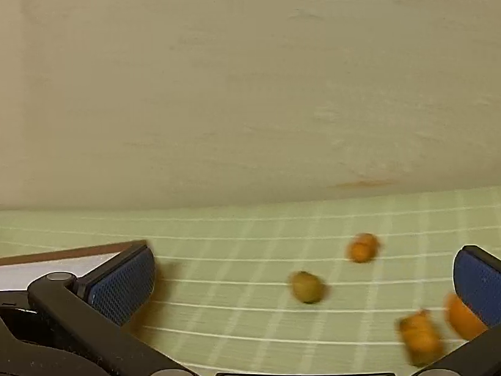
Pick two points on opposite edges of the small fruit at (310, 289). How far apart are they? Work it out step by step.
Physical size ≈ 3.0 cm
Endpoints: (290, 279), (323, 296)
Size in the image = √((323 − 290)² + (296 − 279)²) = 37 px
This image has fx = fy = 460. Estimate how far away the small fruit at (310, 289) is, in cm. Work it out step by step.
Depth = focal length × physical size ÷ size in the image = 460 × 3.0 ÷ 37 = 37.3 cm
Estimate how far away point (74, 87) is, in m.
0.57
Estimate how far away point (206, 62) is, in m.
0.51
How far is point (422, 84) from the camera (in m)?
0.46
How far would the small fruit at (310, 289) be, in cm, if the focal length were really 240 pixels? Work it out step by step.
Depth = focal length × physical size ÷ size in the image = 240 × 3.0 ÷ 37 = 19.5 cm
